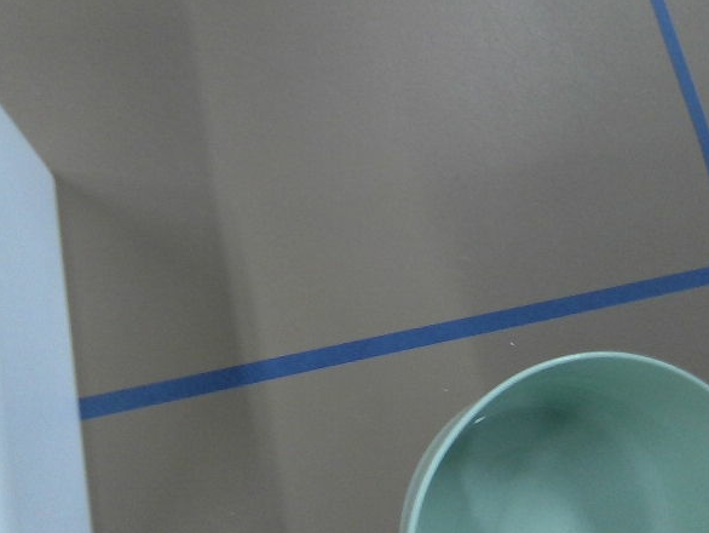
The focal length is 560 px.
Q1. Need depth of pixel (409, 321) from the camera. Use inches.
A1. Around 11.5 inches.

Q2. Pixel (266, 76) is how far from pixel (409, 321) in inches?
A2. Around 6.0 inches.

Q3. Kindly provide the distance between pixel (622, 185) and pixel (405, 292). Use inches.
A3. Around 5.7 inches.

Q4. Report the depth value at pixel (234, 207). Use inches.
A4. Around 11.5 inches.

